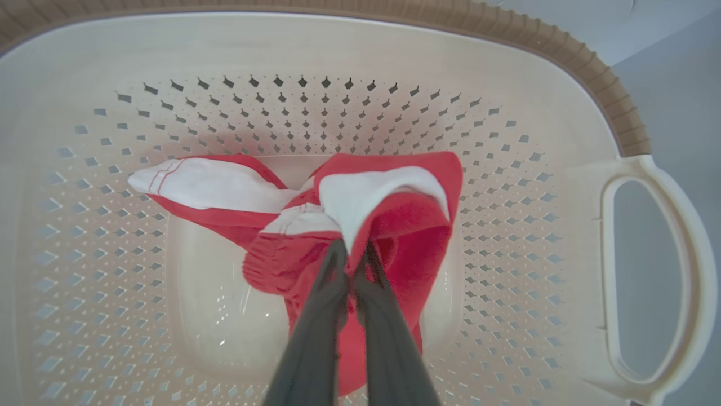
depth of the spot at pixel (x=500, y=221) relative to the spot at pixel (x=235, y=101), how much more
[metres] 0.042 m
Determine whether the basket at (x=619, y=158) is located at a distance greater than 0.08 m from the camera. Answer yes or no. yes
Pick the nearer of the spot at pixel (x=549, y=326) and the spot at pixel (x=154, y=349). the spot at pixel (x=549, y=326)
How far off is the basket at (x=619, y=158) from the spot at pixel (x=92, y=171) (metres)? 0.257 m
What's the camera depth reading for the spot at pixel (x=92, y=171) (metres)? 0.140 m
